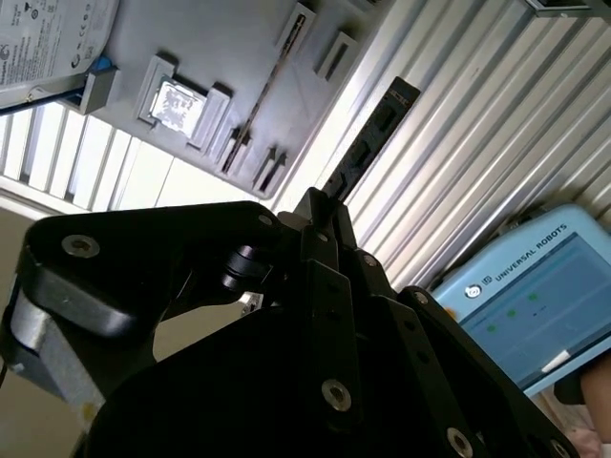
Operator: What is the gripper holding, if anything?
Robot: A thin dark stick, likely a RAM module
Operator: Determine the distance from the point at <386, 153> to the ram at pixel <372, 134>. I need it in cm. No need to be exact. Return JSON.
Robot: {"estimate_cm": 22}
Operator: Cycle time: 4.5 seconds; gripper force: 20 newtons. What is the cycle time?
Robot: The cycle time is 4.5 seconds.
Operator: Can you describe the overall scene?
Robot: A black robotic gripper reaches over a pale ridged surface, with a grey tray of computer parts at the top of the view. A light blue device with a screen is on the right, and part of a person's hand or arm shows near it.
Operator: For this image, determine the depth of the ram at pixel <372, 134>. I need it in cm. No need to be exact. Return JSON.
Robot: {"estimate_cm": 14}
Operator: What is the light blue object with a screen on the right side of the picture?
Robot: A Universal Robots teach pendant
